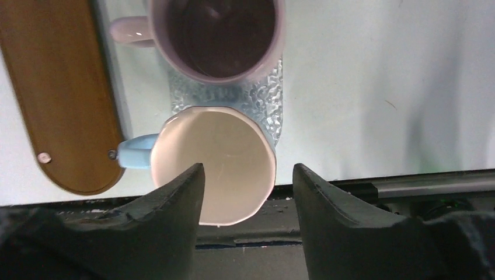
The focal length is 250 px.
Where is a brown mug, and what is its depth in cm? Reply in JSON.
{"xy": [217, 37], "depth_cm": 24.2}
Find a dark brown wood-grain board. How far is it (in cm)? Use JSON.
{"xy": [48, 36], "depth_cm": 23.6}
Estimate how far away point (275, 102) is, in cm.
26.0
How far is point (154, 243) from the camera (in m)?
0.073
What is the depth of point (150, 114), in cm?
27.5
